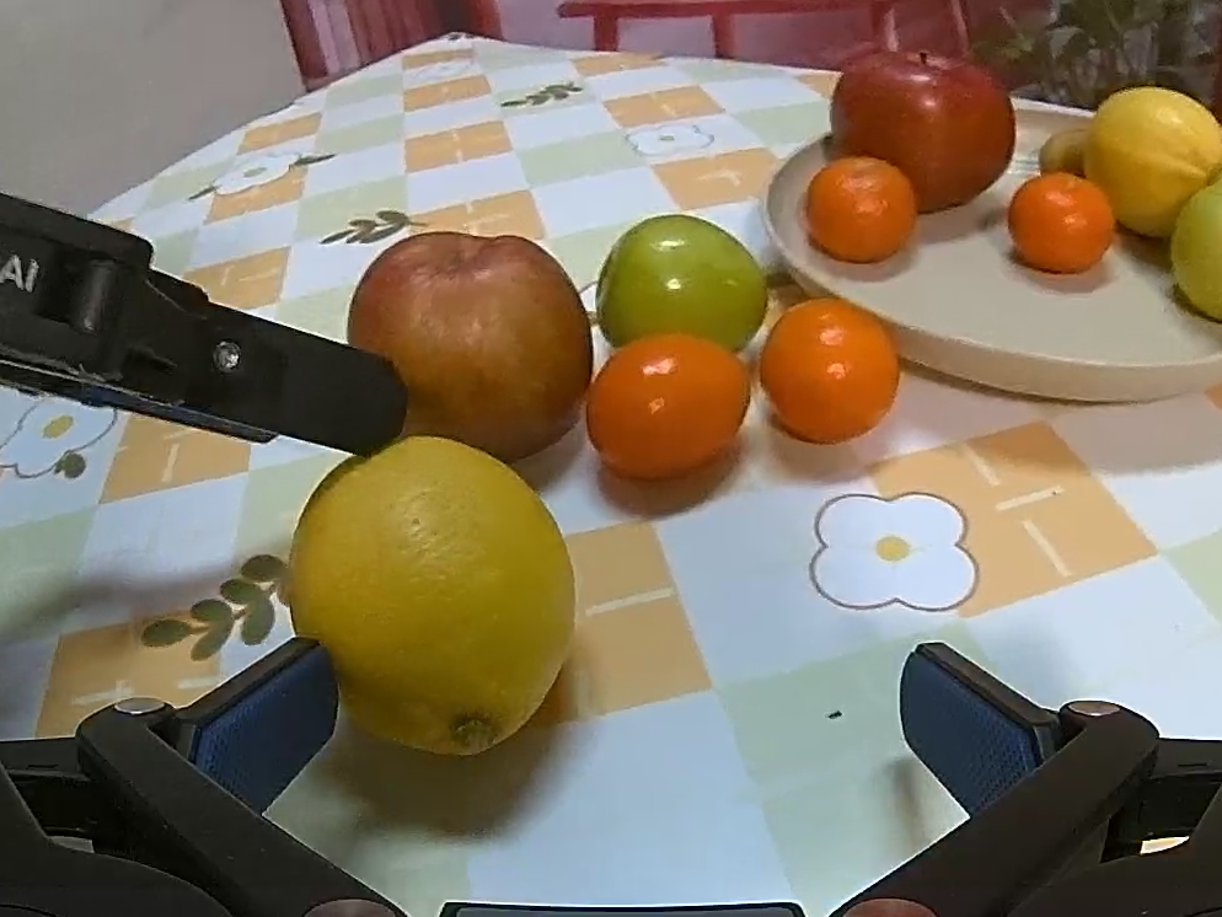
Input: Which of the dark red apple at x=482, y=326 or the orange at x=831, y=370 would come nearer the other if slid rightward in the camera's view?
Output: the dark red apple
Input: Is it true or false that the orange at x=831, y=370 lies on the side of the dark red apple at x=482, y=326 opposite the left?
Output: true
